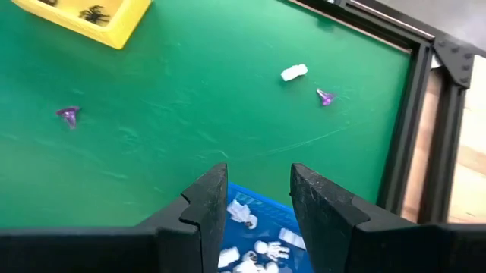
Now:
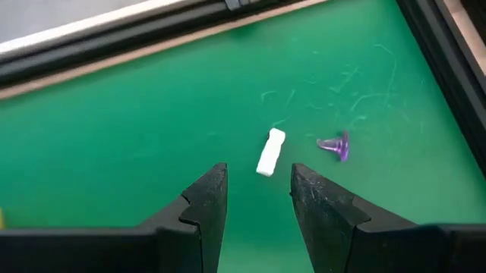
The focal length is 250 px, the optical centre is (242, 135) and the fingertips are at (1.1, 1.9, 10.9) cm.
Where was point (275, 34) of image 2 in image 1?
[338, 33]
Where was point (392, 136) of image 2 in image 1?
[356, 116]
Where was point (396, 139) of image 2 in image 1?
[356, 118]
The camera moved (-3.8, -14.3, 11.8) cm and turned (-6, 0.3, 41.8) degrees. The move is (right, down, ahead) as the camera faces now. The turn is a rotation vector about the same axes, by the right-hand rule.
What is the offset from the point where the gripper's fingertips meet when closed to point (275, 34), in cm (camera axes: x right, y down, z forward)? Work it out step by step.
Same point in image 1: (338, 33)
Lens distortion: small
Without the rotation = (338, 33) rotated by (6, -0.3, -41.8) degrees = (235, -38)
Parallax in y = -38 - 34 = -72 px
Pixels from centre = -38 - 135 = -173 px
Depth = (focal length · move down - pixels from centre · move ahead) / parallax = (250 · (-14.3) - (-173) · 11.8) / (-72) = (-3575 - (-2041.4)) / (-72) = -1533.6 / (-72) = 21.3 cm
Right of the camera = (x - centre x) · depth / focal length = (275 - 242) · 21.3 / 250 = 2.8 cm
Down from the camera = (y - centre y) · depth / focal length = (34 - 135) · 21.3 / 250 = -8.6 cm
Offset = (right, down, depth) - fingertips = (2.8, -8.6, 21.3) - (1.1, 1.9, 10.9) = (1.7, -10.5, 10.4) cm
Is that point where the fingertips would close? no
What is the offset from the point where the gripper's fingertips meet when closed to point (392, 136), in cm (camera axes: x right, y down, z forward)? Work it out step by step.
Same point in image 1: (356, 116)
Lens distortion: small
Without the rotation = (356, 116) rotated by (6, -0.3, -41.8) degrees = (306, 18)
Parallax in y = 18 - 136 = -118 px
Pixels from centre = 18 - 135 = -117 px
Depth = (focal length · move down - pixels from centre · move ahead) / parallax = (250 · (-14.3) - (-117) · 11.8) / (-118) = (-3575 - (-1380.6)) / (-118) = -2194.4 / (-118) = 18.6 cm
Right of the camera = (x - centre x) · depth / focal length = (392 - 242) · 18.6 / 250 = 11.2 cm
Down from the camera = (y - centre y) · depth / focal length = (136 - 135) · 18.6 / 250 = 0.1 cm
Offset = (right, down, depth) - fingertips = (11.2, 0.1, 18.6) - (1.1, 1.9, 10.9) = (10.1, -1.8, 7.7) cm
Is that point where the fingertips would close? no
